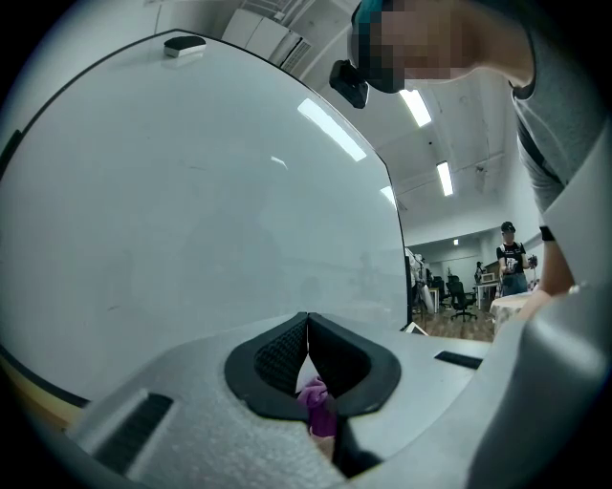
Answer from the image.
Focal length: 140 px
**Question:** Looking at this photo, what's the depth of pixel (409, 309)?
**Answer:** 54.8 centimeters

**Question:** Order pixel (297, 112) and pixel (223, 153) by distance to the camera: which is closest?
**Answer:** pixel (223, 153)

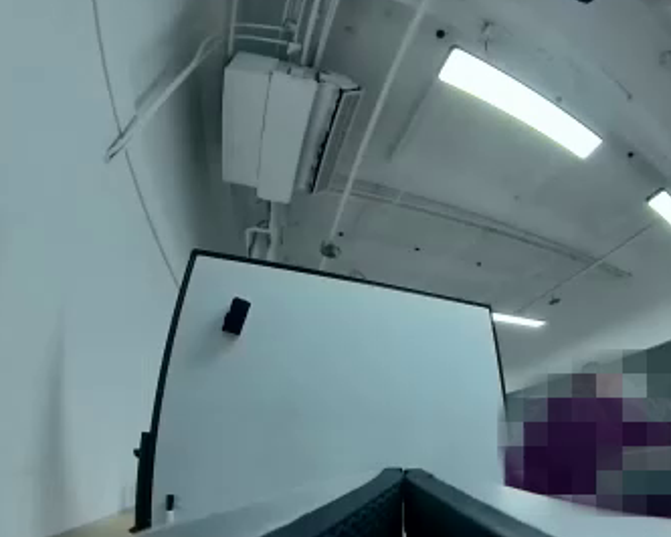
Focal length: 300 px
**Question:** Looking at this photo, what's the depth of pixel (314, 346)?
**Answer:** 93.3 centimeters

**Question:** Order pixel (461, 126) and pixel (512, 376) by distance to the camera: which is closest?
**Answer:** pixel (461, 126)

